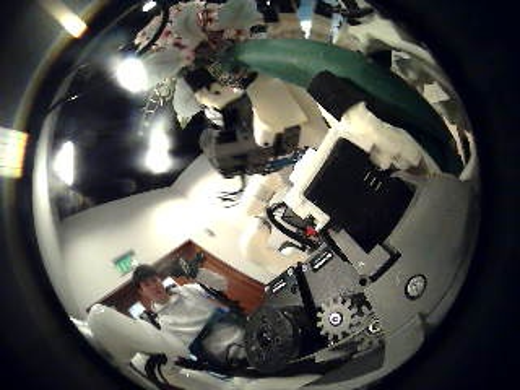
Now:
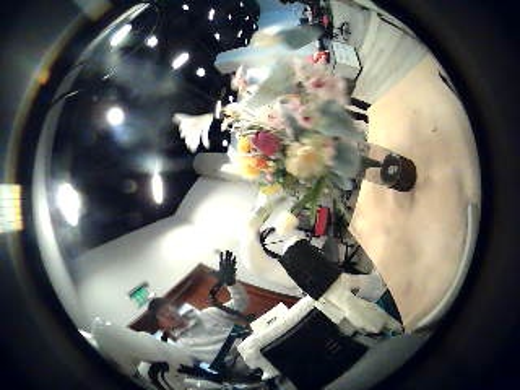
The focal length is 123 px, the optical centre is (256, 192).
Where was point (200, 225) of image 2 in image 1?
[195, 200]
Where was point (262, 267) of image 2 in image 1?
[259, 256]
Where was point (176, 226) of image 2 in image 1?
[170, 198]
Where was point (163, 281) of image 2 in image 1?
[149, 253]
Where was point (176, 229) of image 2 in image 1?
[170, 202]
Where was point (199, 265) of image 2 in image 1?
[187, 241]
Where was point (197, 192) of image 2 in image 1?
[197, 168]
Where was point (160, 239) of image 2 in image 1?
[152, 209]
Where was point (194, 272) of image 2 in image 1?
[181, 247]
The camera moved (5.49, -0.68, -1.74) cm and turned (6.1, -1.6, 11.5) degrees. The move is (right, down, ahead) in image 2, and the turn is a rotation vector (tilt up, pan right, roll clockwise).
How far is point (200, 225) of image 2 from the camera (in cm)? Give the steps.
In image 1: (195, 200)
Lens distortion: small
Without the rotation = (195, 200) rotated by (-6.1, 1.6, -11.5) degrees = (202, 225)
Disparity in x = 202 - 200 = 2 px, too small to triangulate
Estimated depth ≈ 213.8 cm
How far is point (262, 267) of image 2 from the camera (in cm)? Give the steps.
In image 1: (259, 256)
Lens distortion: too large to triangulate
Estimated depth ≈ 43.1 cm
